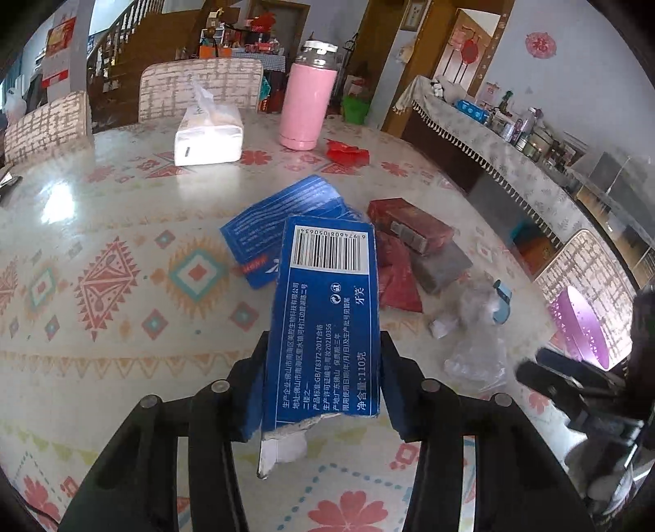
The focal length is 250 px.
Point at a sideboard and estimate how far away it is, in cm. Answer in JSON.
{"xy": [512, 151], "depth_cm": 82.0}
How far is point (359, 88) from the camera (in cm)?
276.4
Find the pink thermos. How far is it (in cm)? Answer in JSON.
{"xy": [308, 98], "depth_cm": 30.5}
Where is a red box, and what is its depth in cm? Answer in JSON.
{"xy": [409, 225], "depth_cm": 24.3}
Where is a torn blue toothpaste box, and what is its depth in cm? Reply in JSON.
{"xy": [327, 318], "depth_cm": 10.4}
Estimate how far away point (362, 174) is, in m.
0.370
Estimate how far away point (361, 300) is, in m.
0.110
